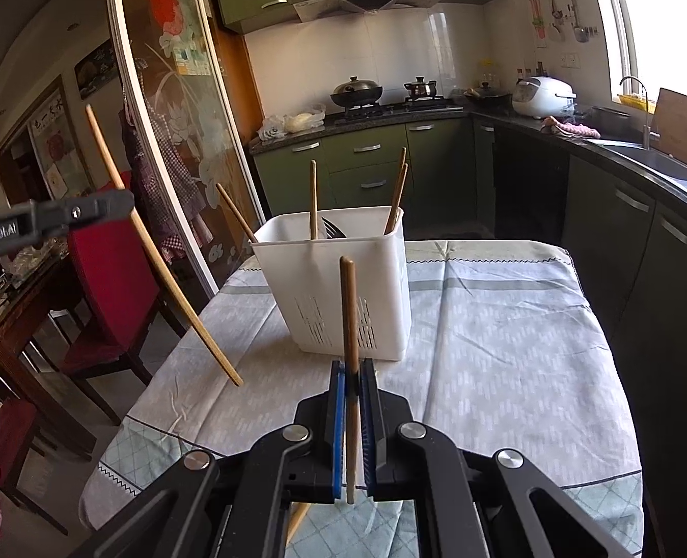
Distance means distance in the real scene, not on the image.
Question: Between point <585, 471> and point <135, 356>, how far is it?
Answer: ~131.9cm

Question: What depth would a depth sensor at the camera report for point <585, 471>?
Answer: ~17.3cm

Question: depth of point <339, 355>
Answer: ~36.2cm

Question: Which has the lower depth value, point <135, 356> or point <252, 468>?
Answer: Point <252, 468>

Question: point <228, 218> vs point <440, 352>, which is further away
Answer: Point <228, 218>

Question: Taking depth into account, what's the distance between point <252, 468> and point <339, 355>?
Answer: ~30.3cm

